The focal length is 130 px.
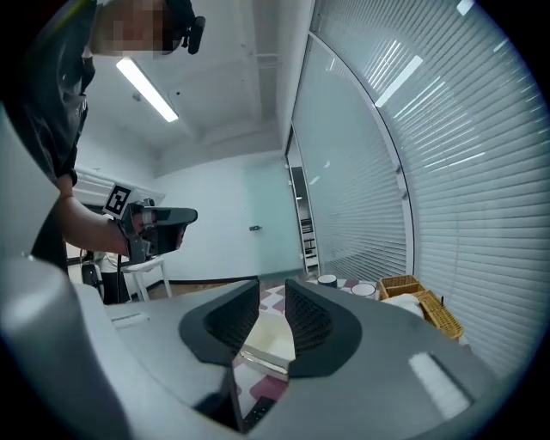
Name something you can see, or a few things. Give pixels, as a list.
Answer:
- container [270,339]

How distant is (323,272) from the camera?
1326 mm

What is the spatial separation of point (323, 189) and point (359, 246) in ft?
1.902

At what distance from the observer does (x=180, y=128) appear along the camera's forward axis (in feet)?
7.165

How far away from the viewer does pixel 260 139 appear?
8.371 ft

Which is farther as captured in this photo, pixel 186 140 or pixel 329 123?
pixel 186 140

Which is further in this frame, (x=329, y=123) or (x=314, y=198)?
(x=314, y=198)

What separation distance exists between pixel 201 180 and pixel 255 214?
1.400 meters

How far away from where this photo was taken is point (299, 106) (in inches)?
45.12

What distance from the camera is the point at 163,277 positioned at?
1.575 metres

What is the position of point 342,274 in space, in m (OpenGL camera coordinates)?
(0.543, -0.456, -0.904)

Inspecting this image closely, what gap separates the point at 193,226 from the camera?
7.980 ft

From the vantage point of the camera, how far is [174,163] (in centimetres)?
251.6

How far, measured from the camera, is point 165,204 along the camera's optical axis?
2.456 meters

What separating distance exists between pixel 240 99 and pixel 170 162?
7.132 feet

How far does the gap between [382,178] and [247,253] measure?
2366 mm

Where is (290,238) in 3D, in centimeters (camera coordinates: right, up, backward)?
(32.6, -41.0, -243.8)

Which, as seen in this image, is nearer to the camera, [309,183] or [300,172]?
[309,183]
